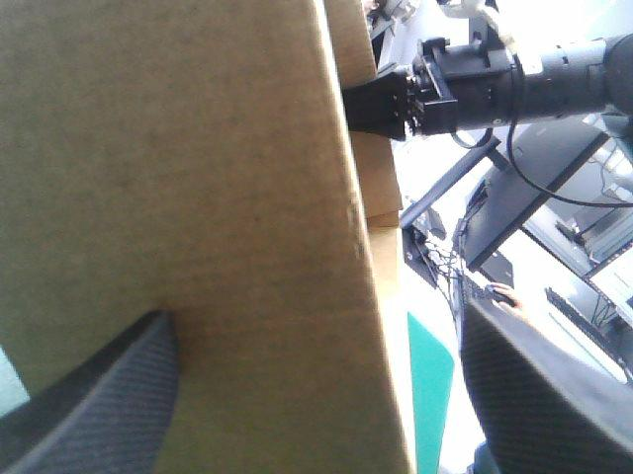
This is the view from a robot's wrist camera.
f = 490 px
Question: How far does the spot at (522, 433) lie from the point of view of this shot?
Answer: I'd estimate 9.0cm.

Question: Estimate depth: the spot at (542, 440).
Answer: 8.2cm or so.

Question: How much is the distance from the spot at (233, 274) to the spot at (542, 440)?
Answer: Roughly 6.8cm.

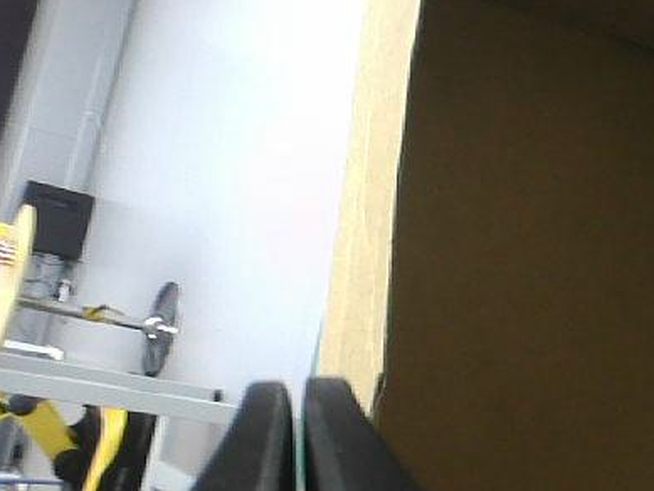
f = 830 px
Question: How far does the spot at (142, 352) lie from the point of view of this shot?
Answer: I'd estimate 360.2cm.

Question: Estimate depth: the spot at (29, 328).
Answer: 502.8cm or so.

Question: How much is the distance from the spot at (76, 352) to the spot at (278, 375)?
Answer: Roughly 229.2cm.

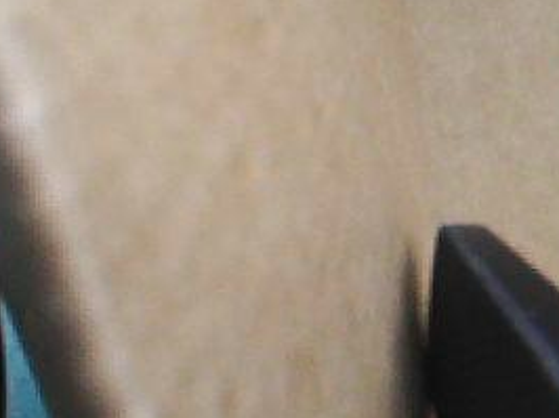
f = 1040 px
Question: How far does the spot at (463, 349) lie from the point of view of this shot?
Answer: I'd estimate 11.0cm.

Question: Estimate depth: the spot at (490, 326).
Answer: 10.1cm or so.

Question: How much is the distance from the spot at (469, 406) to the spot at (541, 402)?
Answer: Roughly 2.0cm.

